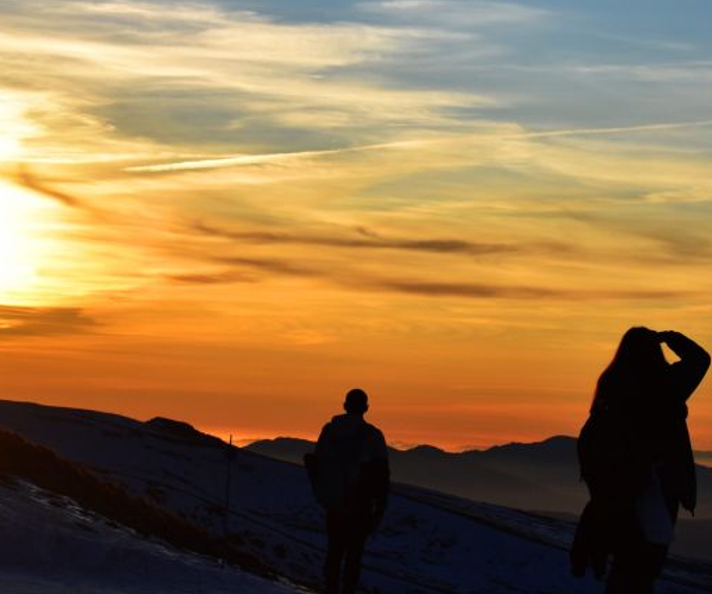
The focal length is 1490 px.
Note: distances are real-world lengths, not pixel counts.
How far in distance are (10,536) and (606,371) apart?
15592 millimetres

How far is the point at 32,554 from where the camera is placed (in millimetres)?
22821

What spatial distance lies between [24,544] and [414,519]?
2120 inches

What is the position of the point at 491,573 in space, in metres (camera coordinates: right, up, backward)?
(6.17, -12.65, -68.69)

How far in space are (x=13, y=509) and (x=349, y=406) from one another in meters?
12.9

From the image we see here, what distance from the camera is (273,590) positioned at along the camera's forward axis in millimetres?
22488

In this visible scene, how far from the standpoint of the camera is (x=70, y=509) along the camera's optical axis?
28291mm

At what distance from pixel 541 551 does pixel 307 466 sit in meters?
60.5

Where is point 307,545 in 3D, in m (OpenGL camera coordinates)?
(-2.08, -10.61, -63.73)

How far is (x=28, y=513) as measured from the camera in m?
25.5

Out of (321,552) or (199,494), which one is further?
(199,494)

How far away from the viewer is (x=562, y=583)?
226 ft

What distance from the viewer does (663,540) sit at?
9.61 m

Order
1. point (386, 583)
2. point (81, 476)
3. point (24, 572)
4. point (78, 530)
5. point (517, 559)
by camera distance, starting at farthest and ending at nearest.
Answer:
point (517, 559) > point (386, 583) > point (81, 476) > point (78, 530) > point (24, 572)

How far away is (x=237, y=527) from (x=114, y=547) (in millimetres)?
41793

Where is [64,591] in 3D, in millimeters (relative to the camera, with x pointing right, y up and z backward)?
(-3422, -3466, -17457)

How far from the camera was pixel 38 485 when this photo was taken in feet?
106

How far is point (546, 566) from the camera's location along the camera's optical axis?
70.3m

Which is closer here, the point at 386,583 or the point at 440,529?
the point at 386,583

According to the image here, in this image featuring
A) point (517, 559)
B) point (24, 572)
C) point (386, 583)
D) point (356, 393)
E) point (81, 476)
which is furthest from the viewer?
point (517, 559)

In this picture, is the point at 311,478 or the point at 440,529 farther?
the point at 440,529

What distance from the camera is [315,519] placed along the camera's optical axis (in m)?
76.1

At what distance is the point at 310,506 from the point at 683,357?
7015 centimetres
